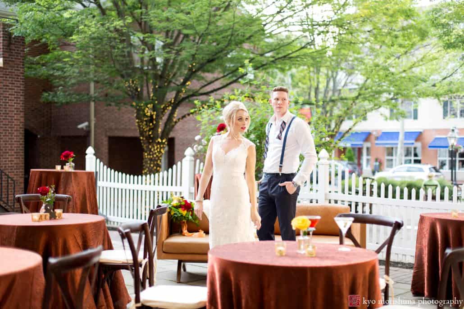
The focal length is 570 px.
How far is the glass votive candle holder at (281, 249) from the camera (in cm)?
390.4
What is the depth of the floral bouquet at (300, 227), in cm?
385.9
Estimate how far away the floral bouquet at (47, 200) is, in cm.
591.8
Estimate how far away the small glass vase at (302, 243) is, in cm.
401.6
